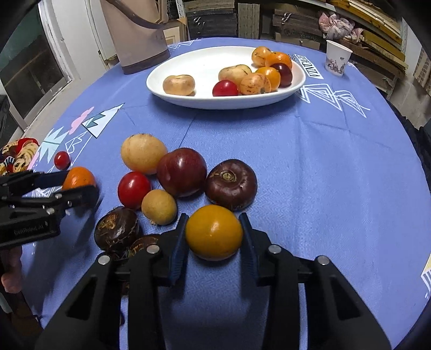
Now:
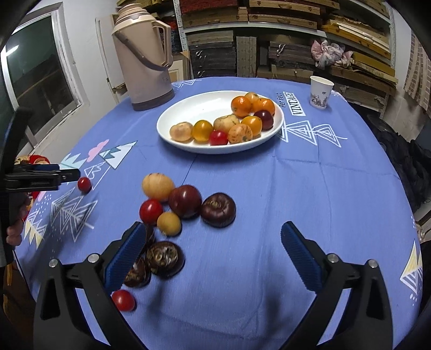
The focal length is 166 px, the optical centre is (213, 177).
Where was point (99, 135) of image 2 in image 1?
[84, 104]
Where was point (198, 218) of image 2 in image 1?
[202, 197]
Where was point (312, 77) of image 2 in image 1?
[329, 41]
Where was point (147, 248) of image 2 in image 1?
[128, 247]
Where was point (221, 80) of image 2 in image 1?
[223, 40]
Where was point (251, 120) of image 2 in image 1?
[266, 71]
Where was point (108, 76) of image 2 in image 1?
[100, 48]
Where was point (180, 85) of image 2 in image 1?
[176, 46]
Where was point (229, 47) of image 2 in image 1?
[230, 13]
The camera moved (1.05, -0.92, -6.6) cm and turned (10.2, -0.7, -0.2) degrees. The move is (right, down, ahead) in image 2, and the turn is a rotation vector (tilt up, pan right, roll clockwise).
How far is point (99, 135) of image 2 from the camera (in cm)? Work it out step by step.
Same point in image 1: (84, 104)
Lens distortion: too large to triangulate
Depth: about 41.4 cm
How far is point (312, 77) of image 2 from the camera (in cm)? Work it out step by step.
Same point in image 1: (329, 41)
Lens distortion: too large to triangulate
Depth: about 35.0 cm
